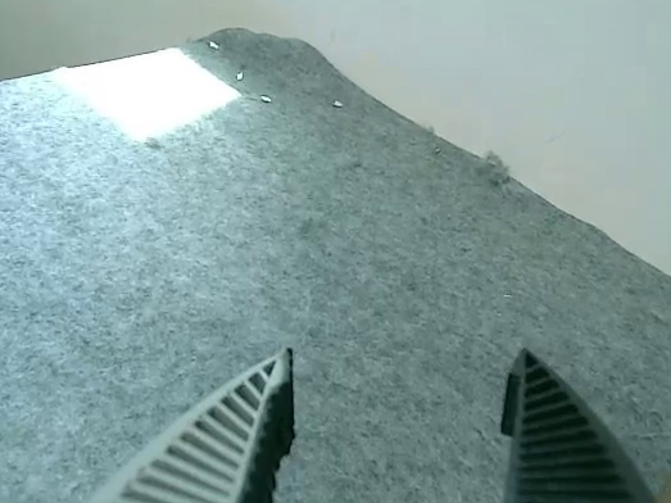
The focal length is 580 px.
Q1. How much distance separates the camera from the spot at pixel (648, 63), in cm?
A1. 42.7 centimetres

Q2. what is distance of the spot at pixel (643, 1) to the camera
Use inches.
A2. 16.3 inches

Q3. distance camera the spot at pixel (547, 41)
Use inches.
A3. 18.5 inches

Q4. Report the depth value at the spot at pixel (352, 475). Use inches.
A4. 10.6 inches

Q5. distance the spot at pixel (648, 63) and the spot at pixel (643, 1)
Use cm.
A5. 4.3 centimetres

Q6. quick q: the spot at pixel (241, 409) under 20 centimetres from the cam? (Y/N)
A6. Y

